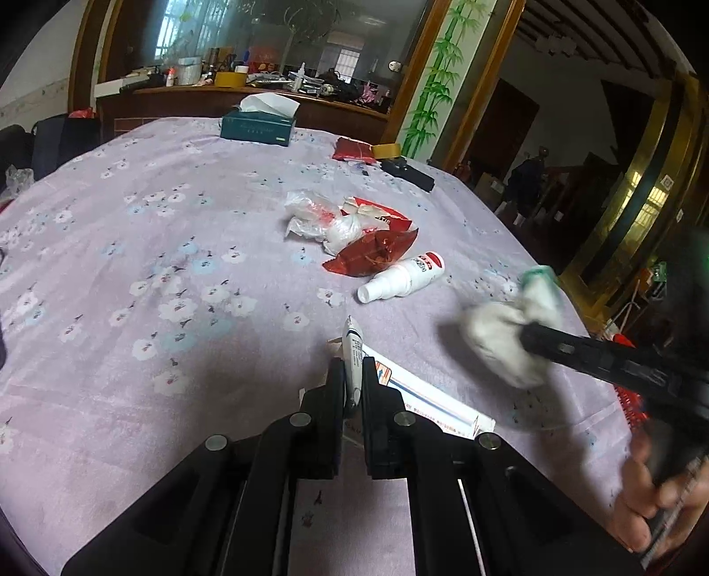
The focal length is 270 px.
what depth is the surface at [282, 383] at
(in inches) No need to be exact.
6 inches
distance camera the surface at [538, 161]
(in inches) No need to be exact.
90 inches
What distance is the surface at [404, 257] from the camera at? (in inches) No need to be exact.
11 inches
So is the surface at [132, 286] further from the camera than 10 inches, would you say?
No
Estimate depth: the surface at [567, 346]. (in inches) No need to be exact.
5 inches
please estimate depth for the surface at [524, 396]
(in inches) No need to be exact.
7 inches
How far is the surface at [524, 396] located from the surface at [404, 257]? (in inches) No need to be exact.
7 inches
